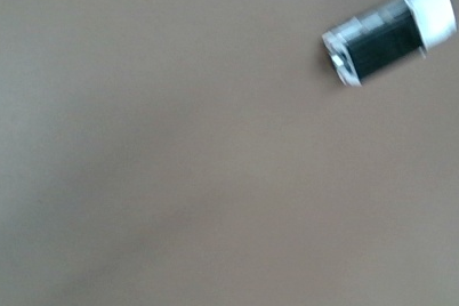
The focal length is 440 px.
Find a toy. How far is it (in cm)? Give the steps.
Pixel: (386, 33)
Edge pixels: (333, 65), (451, 3)
Apparent size = sqrt((451 - 333)^2 + (65 - 3)^2) = 133 px
True size ≈ 13.7 cm
Distance = focal length * true size / apparent size = 440 * 13.7 / 133 = 45.3 cm
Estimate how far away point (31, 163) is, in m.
0.454
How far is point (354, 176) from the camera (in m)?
0.509
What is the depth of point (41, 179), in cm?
46.1
